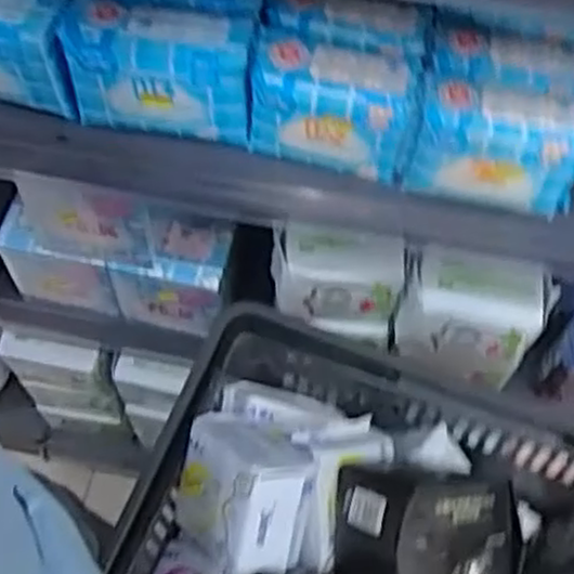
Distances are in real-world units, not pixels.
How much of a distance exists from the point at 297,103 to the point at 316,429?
0.904 feet

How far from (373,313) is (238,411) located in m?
0.19

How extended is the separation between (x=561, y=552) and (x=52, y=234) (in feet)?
1.78

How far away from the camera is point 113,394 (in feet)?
3.29

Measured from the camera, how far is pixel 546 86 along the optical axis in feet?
1.71

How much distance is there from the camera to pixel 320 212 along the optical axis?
605 mm

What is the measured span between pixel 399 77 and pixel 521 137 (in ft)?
0.29

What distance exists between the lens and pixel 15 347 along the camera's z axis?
3.092 ft

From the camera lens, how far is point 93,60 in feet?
1.76

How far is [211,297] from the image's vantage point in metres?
0.79

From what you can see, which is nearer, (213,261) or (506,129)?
(506,129)

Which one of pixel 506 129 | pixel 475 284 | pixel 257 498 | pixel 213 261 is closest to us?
pixel 506 129

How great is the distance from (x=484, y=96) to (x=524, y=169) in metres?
0.06

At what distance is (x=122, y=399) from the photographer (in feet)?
3.32

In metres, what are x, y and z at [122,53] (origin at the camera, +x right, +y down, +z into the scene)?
(-0.109, -0.156, 0.535)

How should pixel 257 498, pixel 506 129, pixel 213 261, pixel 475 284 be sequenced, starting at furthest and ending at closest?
pixel 213 261 > pixel 475 284 > pixel 257 498 > pixel 506 129

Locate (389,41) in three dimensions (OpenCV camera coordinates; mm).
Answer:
(69, -166, 538)

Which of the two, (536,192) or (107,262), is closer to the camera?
(536,192)

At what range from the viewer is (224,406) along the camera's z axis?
2.271ft

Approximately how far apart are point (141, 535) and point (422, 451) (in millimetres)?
242

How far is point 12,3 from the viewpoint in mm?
540

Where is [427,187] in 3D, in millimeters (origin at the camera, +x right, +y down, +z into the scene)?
(99, -70, 563)
